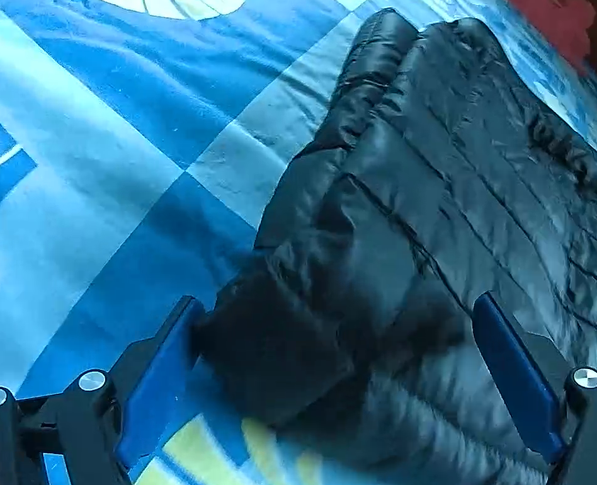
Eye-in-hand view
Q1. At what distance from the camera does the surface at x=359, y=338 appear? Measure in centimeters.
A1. 10 cm from the camera.

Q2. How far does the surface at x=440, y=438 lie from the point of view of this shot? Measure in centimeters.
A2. Estimated at 11 cm.

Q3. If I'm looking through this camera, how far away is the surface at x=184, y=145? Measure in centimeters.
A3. 15 cm.

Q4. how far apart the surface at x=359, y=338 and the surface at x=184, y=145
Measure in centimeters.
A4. Roughly 10 cm.

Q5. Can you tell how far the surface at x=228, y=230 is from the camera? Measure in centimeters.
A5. 14 cm from the camera.

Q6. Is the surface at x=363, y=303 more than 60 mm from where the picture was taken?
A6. Yes.

